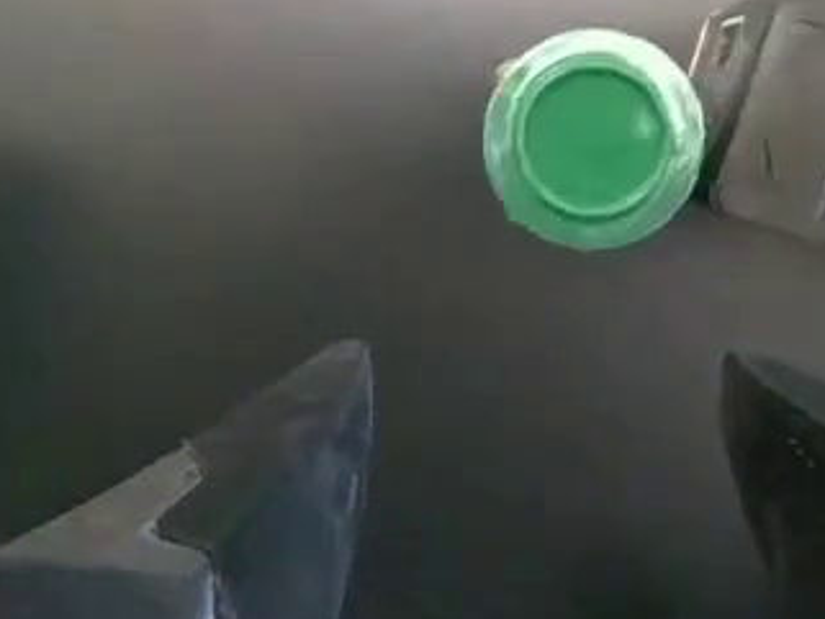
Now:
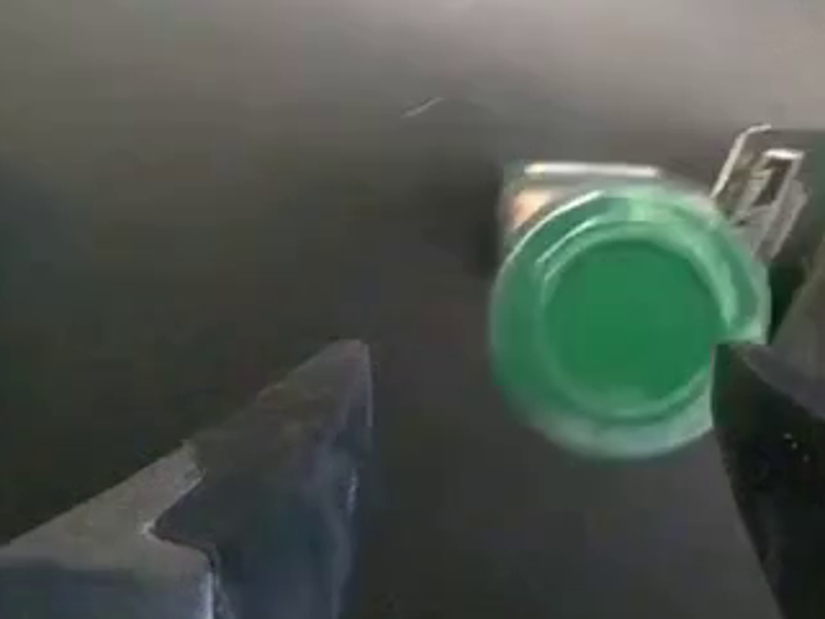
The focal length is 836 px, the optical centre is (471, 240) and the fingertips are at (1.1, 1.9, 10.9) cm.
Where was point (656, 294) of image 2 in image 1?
[616, 111]
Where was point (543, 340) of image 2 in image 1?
[528, 165]
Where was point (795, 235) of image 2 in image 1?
[738, 81]
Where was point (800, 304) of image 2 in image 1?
[738, 140]
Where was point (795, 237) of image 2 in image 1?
[737, 83]
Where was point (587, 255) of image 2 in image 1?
[550, 87]
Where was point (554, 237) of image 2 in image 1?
[520, 81]
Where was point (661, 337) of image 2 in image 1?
[624, 146]
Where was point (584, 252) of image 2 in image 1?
[548, 86]
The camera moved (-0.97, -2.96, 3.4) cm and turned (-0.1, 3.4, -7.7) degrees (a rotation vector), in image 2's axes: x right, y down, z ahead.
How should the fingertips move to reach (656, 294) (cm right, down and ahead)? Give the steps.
Same point in image 1: (616, 111)
Lens distortion: small
Corrected for the turn = (616, 111) rotated by (0.1, -3.4, 7.7) degrees = (581, 128)
Shift in y = 128 - 294 = -166 px
Pixels from centre = 128 - 240 = -112 px
Depth = (focal length * move down - pixels from centre * move ahead) / shift = (836 * (-2.96) - (-112) * 3.4) / (-166) = (-2474.56 - (-380.8)) / (-166) = -2093.76 / (-166) = 12.6 cm
Right of the camera = (x - centre x) * depth / focal length = (656 - 471) * 12.6 / 836 = 2.8 cm
Down from the camera = (y - centre y) * depth / focal length = (294 - 240) * 12.6 / 836 = 0.8 cm
From the fingertips = (right, down, depth) - fingertips = (2.8, 0.8, 12.6) - (1.1, 1.9, 10.9) = (1.7, -1.1, 1.7) cm
If I closed now, would that point be between the fingertips? no
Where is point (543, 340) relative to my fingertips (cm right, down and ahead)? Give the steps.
Same point in image 1: (528, 165)
Lens distortion: small
Corrected for the turn = (528, 165) rotated by (0.1, -3.4, 7.7) degrees = (488, 169)
Shift in y = 169 - 340 = -171 px
Pixels from centre = 169 - 240 = -71 px
Depth = (focal length * move down - pixels from centre * move ahead) / shift = (836 * (-2.96) - (-71) * 3.4) / (-171) = (-2474.56 - (-241.4)) / (-171) = -2233.16 / (-171) = 13.1 cm
Right of the camera = (x - centre x) * depth / focal length = (543 - 471) * 13.1 / 836 = 1.1 cm
Down from the camera = (y - centre y) * depth / focal length = (340 - 240) * 13.1 / 836 = 1.6 cm
From the fingertips = (right, down, depth) - fingertips = (1.1, 1.6, 13.1) - (1.1, 1.9, 10.9) = (0.0, -0.3, 2.2) cm
If I closed now, would that point be between the fingertips? no
